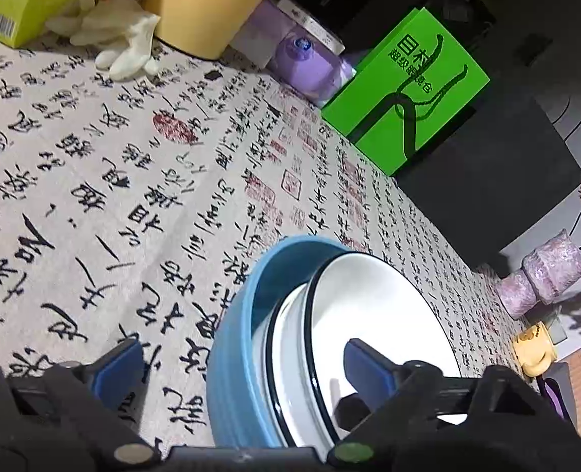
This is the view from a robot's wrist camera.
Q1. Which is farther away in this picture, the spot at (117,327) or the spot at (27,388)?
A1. the spot at (117,327)

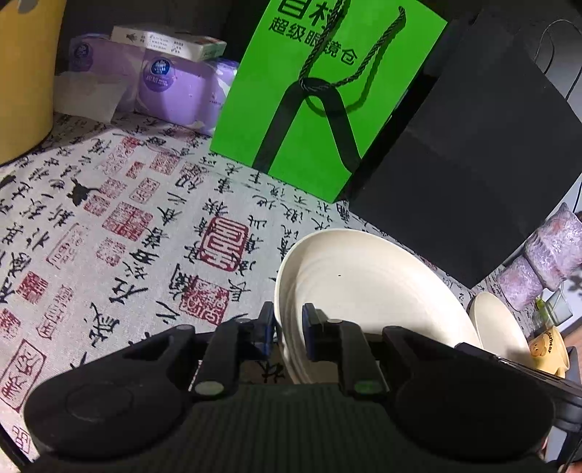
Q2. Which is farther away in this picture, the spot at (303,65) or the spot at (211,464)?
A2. the spot at (303,65)

